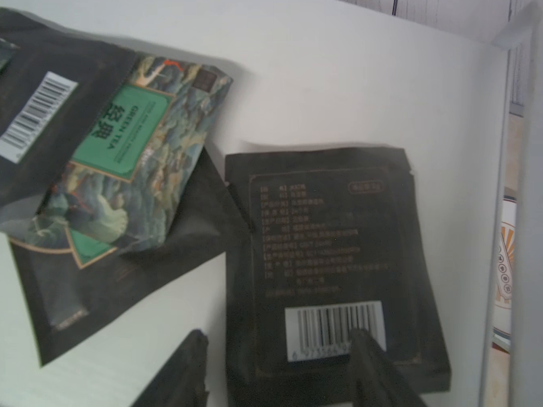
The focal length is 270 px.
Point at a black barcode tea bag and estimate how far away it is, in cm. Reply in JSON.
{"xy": [330, 273], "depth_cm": 9.7}
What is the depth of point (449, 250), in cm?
10.8
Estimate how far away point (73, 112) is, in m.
0.11
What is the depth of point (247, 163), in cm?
11.2
